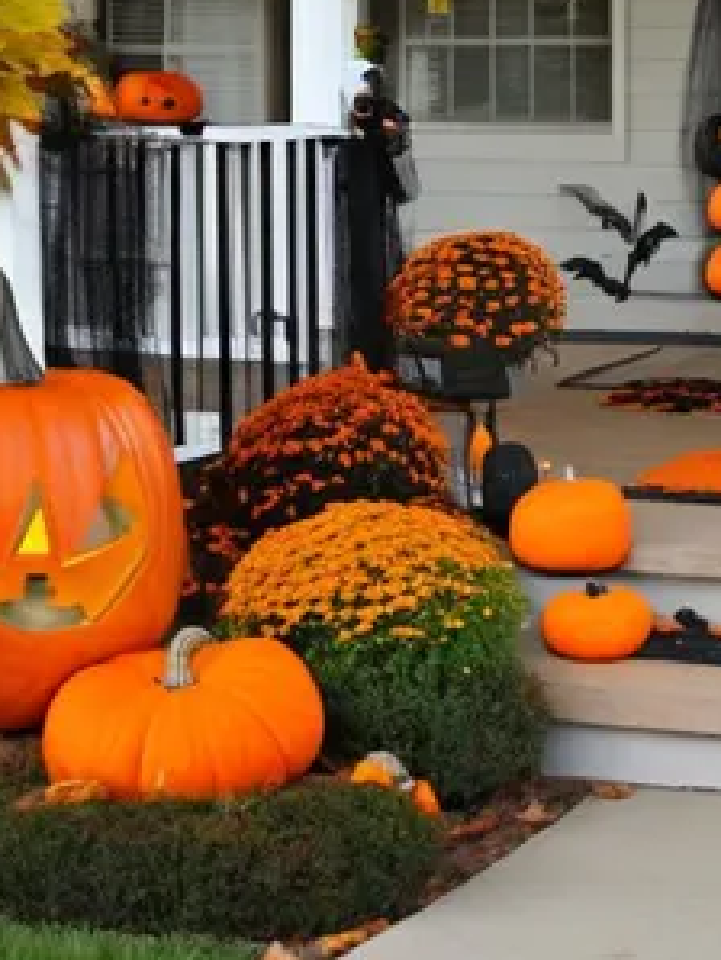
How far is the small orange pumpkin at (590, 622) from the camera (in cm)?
496.9
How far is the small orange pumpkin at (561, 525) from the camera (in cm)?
523.4
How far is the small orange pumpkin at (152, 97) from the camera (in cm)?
868.0
